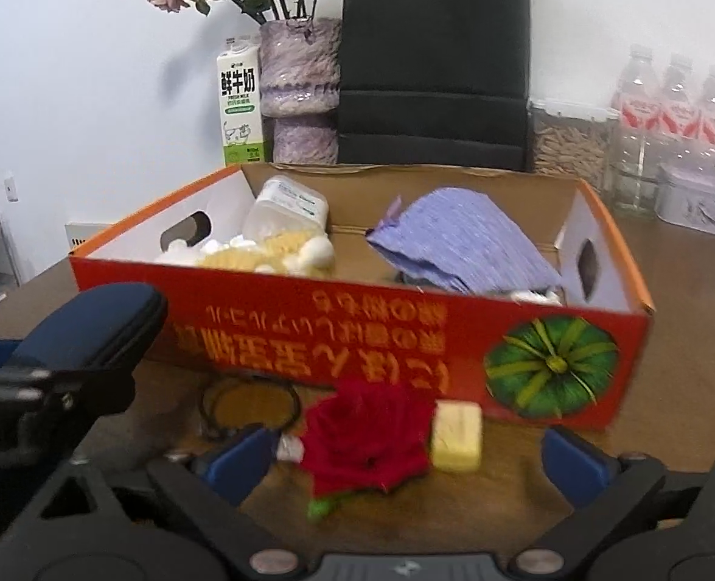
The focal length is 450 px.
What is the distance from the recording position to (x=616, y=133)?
0.49m

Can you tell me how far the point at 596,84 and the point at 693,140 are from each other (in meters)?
0.17

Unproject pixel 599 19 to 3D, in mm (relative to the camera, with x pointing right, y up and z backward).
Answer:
(338, 411, -509)

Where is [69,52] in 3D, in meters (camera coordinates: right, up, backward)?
(-0.799, 0.649, -0.917)

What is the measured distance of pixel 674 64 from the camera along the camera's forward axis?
1.553ft

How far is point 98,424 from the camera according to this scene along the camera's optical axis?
8.95 inches

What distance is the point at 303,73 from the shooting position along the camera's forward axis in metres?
0.61

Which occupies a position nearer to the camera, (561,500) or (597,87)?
(561,500)

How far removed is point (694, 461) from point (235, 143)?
752 mm

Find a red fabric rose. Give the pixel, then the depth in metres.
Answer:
[369, 436], 0.175 metres

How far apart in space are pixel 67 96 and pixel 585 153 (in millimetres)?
1252

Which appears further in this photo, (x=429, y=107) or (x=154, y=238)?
(x=429, y=107)

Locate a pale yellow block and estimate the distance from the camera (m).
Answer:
[457,433], 0.194 m

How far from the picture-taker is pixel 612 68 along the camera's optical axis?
1.756 feet

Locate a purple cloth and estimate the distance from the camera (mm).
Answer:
(463, 242), 272 mm

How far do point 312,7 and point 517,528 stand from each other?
2.446ft

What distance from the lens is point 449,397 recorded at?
0.21 metres

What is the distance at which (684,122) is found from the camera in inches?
18.97

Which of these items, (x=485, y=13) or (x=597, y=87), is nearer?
(x=485, y=13)

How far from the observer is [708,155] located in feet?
1.57
